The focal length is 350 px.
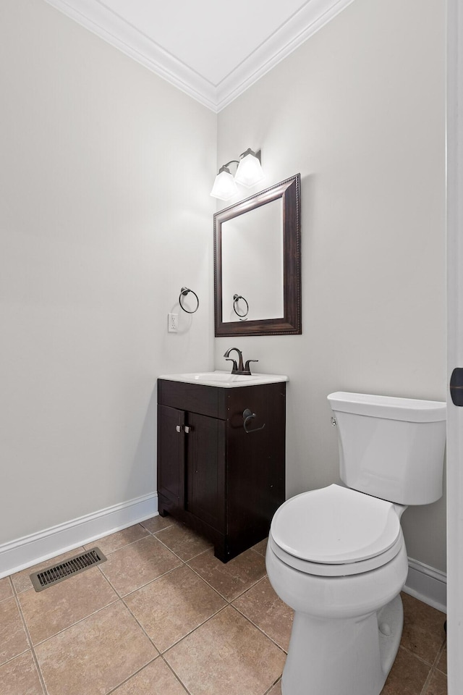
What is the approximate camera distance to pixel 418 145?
1.35 meters

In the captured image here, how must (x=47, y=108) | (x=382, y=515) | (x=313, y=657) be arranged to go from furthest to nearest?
(x=47, y=108) > (x=382, y=515) > (x=313, y=657)

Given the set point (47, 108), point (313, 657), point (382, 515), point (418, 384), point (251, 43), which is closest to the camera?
point (313, 657)

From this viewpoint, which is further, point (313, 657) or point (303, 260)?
point (303, 260)

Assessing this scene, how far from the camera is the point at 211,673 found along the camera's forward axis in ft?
3.39

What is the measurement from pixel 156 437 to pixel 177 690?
115 cm

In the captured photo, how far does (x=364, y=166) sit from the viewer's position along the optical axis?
60.0 inches

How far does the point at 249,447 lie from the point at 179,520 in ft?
2.01

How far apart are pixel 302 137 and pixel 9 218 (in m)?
1.44

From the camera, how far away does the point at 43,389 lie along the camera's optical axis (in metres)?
1.60

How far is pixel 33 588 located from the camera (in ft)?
4.58

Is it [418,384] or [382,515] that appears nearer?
[382,515]

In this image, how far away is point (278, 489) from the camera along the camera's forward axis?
70.6 inches

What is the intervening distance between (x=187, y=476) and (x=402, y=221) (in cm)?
151

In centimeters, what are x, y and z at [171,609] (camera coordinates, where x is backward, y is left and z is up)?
(-128, 22, -96)

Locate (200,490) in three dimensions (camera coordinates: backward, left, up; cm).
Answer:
(-167, 15, -68)

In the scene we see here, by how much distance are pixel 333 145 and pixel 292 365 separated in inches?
42.0

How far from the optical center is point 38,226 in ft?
5.17

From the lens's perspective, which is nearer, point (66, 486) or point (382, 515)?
point (382, 515)

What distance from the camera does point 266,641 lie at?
1142 millimetres

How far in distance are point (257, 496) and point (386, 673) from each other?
77cm

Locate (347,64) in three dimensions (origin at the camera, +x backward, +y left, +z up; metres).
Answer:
(-1.60, -0.53, 1.29)

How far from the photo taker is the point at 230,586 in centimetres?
139
